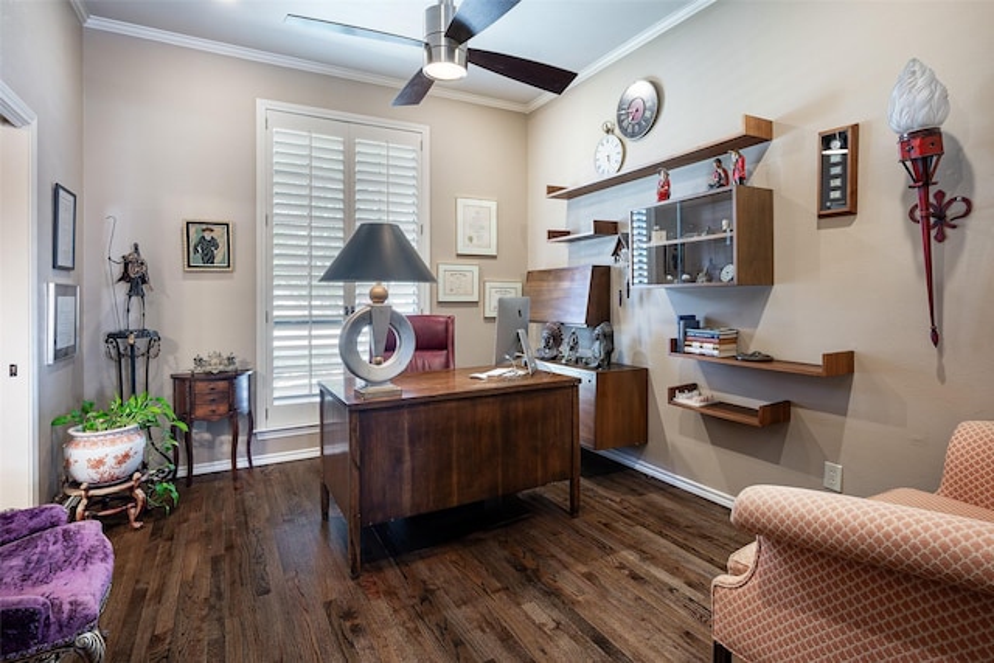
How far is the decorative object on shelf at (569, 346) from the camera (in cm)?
413.3
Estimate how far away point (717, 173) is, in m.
2.984
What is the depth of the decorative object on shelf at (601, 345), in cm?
372.1
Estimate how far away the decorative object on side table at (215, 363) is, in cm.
360.9
